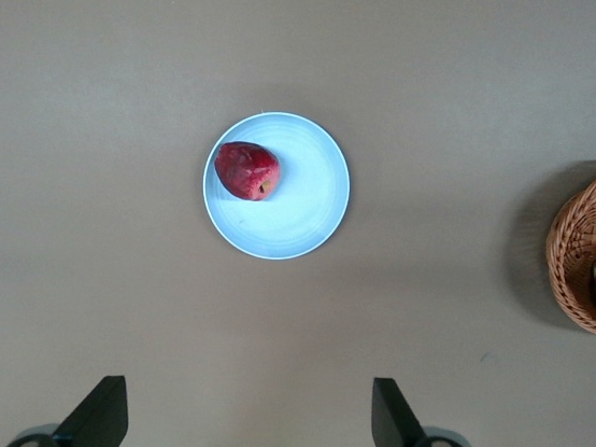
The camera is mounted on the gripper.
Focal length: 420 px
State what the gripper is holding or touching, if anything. Nothing at all
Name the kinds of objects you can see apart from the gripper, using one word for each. apple, plate, basket
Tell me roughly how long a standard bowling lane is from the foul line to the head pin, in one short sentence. It is about 18 metres, or 60 feet, long.
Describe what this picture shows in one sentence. A red apple sits on a light blue plate on a plain greyish surface, with part of a woven basket at the right edge and two dark gripper fingers at the bottom.
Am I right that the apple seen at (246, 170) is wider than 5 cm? Yes.
